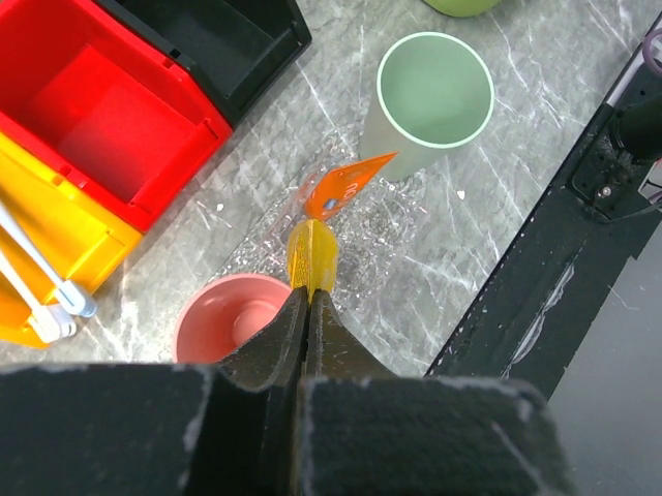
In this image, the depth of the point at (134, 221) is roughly 33.1 centimeters.
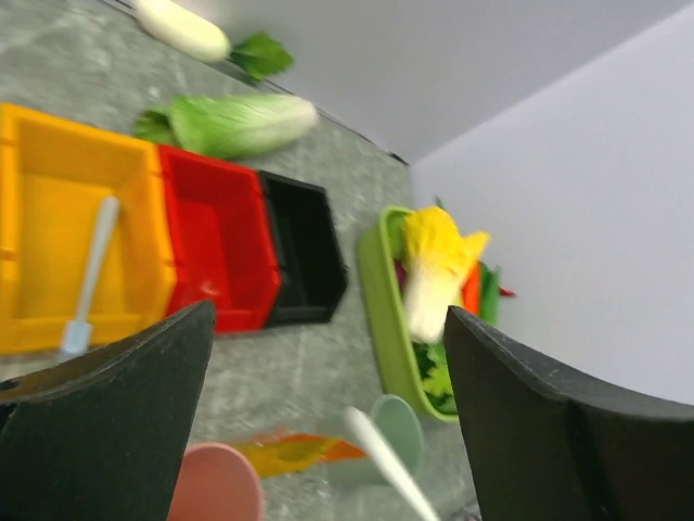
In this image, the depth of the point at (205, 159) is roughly 44.5 centimeters.
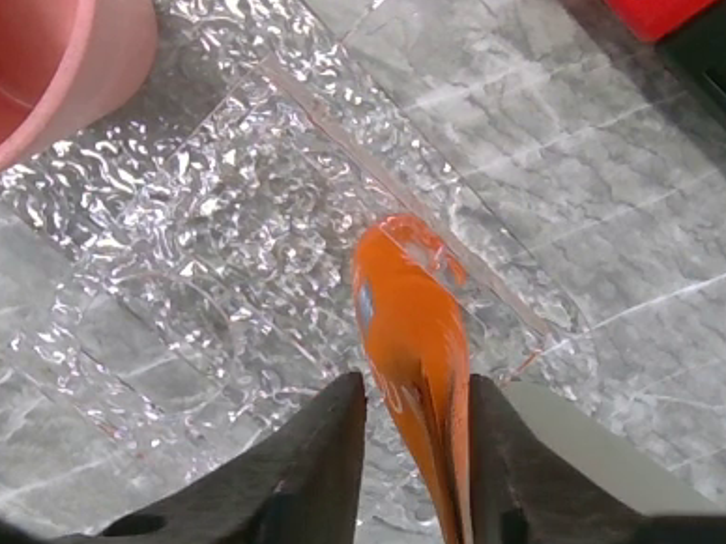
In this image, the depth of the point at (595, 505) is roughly 7.9 centimeters.
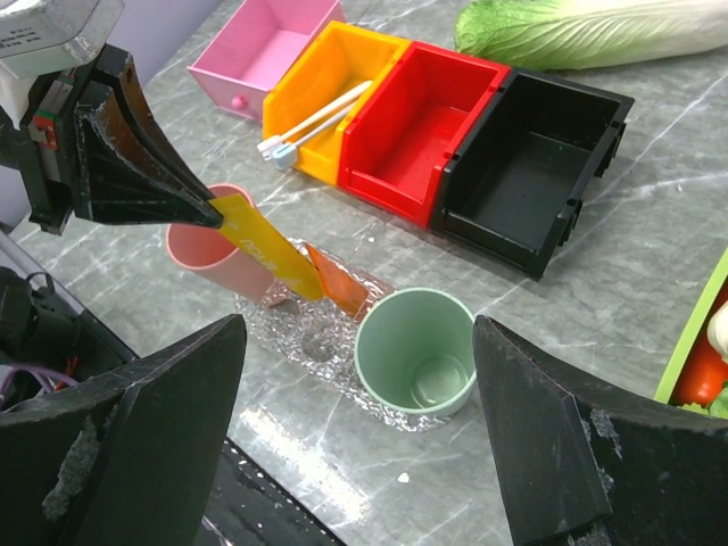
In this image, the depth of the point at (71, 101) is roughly 20.2 centimeters.
